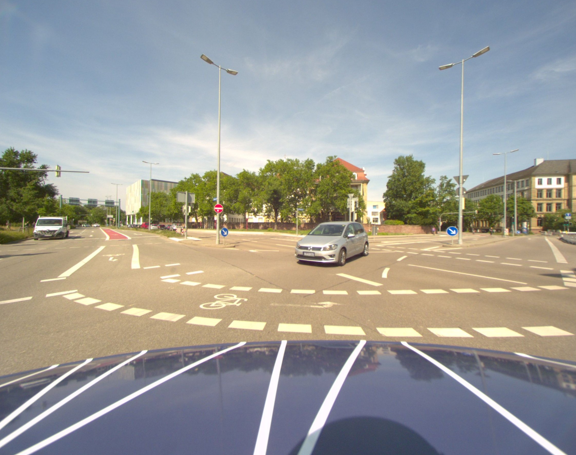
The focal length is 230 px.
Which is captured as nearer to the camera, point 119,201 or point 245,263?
point 245,263

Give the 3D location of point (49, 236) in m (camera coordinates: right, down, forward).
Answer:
(-22.48, 0.88, 21.62)

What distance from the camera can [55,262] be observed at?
10280mm

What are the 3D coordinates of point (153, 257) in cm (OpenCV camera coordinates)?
(-671, 148, 1152)

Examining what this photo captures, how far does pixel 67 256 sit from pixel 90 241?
1075 centimetres

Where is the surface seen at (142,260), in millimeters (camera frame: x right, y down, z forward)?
(-6709, 1503, 10662)

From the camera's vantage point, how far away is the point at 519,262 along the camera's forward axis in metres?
9.43

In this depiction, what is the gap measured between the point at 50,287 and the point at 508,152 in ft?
158

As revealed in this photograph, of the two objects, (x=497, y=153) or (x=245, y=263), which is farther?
(x=497, y=153)

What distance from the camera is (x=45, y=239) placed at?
23.9 m

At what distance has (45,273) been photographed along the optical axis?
7.89 metres

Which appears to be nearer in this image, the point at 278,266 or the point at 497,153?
the point at 278,266

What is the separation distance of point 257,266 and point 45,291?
5.82 m

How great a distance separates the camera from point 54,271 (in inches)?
325

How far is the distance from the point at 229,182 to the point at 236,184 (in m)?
1.78

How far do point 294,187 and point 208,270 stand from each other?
165ft

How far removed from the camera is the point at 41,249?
49.3ft

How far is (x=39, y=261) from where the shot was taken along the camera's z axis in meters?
10.4

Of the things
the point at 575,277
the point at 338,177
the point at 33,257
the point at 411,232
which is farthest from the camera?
the point at 338,177

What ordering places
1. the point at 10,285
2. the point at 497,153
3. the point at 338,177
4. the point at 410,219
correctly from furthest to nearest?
the point at 410,219 → the point at 338,177 → the point at 497,153 → the point at 10,285

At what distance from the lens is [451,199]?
193 feet

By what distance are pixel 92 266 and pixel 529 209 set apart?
104 metres

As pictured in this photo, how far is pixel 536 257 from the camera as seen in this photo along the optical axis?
35.9ft
